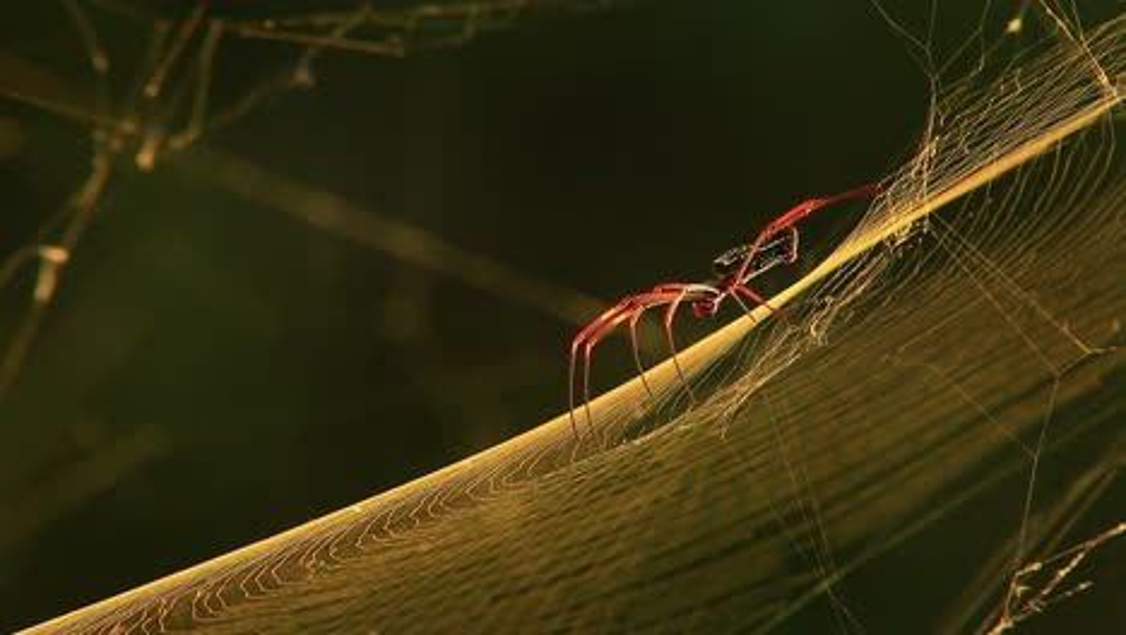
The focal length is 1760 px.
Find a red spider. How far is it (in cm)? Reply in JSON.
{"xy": [701, 292], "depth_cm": 39.7}
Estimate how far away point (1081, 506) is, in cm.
32.8
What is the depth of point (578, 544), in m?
0.318
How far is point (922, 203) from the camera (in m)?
0.354
